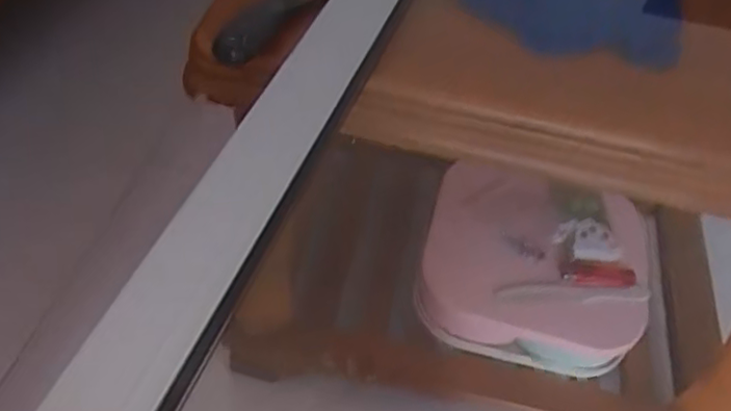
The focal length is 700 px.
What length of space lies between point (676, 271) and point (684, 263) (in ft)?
0.057

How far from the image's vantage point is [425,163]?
1057 mm

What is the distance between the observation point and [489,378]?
80.6cm

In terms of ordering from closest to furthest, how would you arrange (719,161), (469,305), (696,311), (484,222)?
(719,161) < (469,305) < (484,222) < (696,311)

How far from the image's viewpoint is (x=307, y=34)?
1.742 feet

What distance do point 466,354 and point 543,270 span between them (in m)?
0.130

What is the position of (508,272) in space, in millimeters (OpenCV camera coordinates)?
(162, 75, 795)

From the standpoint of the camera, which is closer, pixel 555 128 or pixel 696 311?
pixel 555 128

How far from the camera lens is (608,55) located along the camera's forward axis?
1.887ft

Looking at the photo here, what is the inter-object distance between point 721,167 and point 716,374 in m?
0.285

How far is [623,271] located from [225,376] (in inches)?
18.49

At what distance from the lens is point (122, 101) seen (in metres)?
1.499

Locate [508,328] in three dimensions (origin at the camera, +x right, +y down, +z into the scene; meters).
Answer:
(0.157, 0.134, 0.770)

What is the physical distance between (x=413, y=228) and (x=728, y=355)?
0.516 metres

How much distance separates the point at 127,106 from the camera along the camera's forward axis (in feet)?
4.898

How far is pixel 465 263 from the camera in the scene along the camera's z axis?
0.789 m

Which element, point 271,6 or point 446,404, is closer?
point 271,6

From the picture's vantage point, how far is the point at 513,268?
2.626 ft

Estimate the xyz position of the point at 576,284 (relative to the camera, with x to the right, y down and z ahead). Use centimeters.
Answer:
(23.6, 8.9, 79.1)

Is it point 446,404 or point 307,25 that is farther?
point 446,404

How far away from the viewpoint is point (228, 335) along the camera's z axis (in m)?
0.787

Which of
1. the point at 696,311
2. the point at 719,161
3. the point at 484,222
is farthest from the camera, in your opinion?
the point at 696,311

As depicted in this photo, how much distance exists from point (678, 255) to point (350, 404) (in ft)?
1.797
